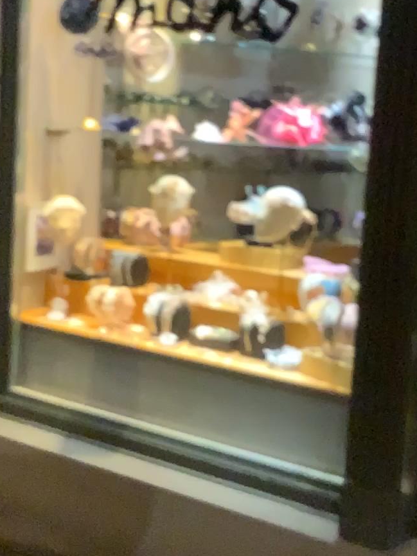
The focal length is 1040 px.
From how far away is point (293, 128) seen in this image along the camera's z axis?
13.2 feet

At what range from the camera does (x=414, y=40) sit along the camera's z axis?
10.5 feet

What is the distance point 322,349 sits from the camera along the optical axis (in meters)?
3.96

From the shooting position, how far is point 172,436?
4.14m

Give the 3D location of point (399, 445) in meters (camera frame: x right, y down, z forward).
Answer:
(0.62, 0.54, 3.42)

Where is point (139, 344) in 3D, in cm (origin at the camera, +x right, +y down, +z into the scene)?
(-28, 27, 427)

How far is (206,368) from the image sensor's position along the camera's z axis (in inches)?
162

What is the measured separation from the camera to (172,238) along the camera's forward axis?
472 centimetres

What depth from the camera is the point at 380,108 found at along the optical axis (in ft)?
10.6

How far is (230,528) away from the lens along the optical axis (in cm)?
368

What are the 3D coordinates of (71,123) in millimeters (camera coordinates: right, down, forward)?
(-635, -718, 4776)

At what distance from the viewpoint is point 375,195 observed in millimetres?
3279
